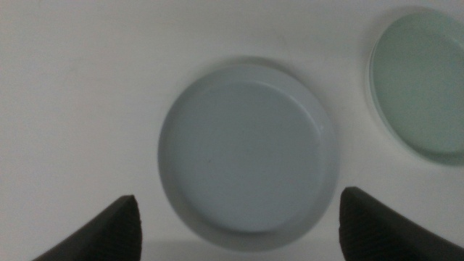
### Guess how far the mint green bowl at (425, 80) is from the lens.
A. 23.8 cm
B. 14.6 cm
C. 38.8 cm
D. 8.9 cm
C. 38.8 cm

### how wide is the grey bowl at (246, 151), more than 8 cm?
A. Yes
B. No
A. Yes

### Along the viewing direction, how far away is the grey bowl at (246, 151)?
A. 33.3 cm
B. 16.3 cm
A. 33.3 cm

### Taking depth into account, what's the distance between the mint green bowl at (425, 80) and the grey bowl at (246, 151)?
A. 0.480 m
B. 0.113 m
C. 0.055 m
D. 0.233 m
D. 0.233 m

